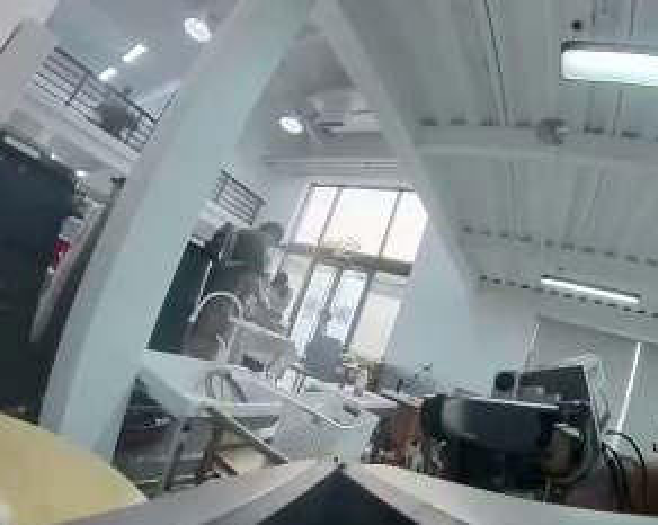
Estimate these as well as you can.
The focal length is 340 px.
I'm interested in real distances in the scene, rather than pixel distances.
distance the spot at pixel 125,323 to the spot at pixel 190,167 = 530 mm
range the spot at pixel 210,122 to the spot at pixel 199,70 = 249 mm
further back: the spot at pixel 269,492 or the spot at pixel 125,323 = The spot at pixel 125,323
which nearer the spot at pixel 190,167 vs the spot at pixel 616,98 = The spot at pixel 190,167
